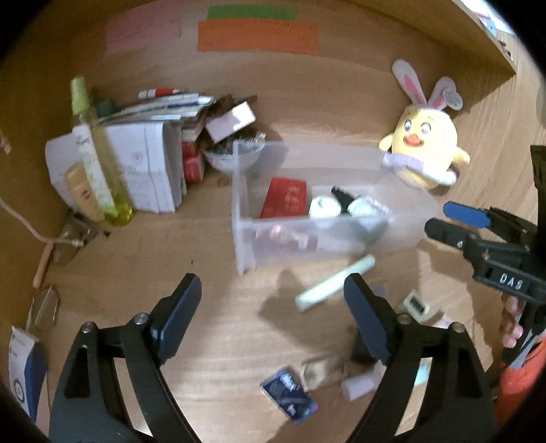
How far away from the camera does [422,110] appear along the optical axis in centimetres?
28.9

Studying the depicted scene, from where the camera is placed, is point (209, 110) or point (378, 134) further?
point (378, 134)

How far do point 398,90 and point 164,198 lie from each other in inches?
19.67

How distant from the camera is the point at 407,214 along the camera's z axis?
19.4cm

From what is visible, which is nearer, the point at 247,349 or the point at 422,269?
the point at 247,349

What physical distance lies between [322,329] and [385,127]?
17.40 inches

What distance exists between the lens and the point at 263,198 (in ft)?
1.024

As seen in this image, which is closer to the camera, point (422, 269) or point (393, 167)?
point (422, 269)

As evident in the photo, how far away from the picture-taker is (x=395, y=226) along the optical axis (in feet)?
0.676

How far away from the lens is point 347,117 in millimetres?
377

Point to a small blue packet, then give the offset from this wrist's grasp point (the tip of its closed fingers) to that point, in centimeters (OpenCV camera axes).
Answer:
(290, 395), offset (1.5, 10.8, -0.4)

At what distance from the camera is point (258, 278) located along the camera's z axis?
21.8 cm

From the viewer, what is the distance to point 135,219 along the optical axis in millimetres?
265

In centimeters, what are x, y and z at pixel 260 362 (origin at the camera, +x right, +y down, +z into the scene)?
(-1.1, 12.5, 15.4)

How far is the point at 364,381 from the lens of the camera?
122mm

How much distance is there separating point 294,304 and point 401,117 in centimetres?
43.0

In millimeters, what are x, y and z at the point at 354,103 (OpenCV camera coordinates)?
(168, -239, 355)

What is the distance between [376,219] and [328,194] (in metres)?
0.144
